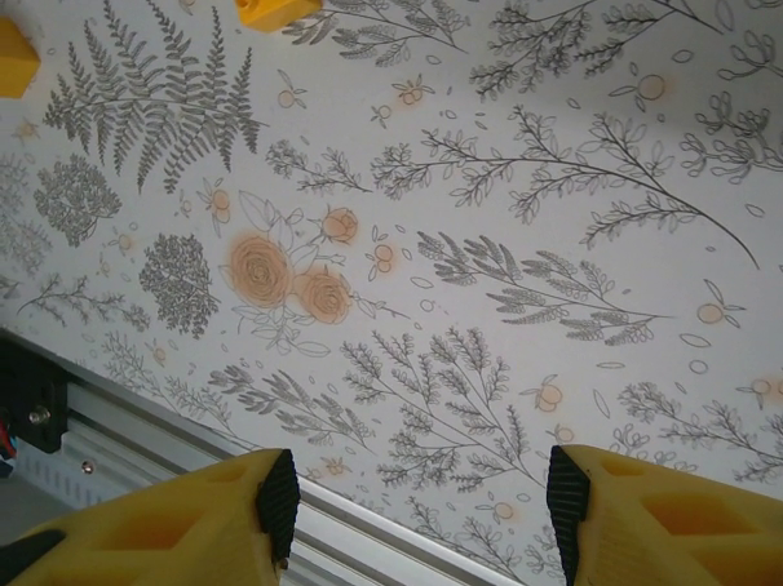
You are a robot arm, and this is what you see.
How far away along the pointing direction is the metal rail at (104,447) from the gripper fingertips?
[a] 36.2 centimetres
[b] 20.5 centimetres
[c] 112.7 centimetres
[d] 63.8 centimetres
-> b
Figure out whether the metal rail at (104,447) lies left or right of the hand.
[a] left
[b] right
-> a
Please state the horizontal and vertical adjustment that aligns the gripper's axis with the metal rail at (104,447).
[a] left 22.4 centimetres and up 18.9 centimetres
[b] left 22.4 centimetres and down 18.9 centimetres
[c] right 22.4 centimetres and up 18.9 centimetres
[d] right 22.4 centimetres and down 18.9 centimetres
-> b
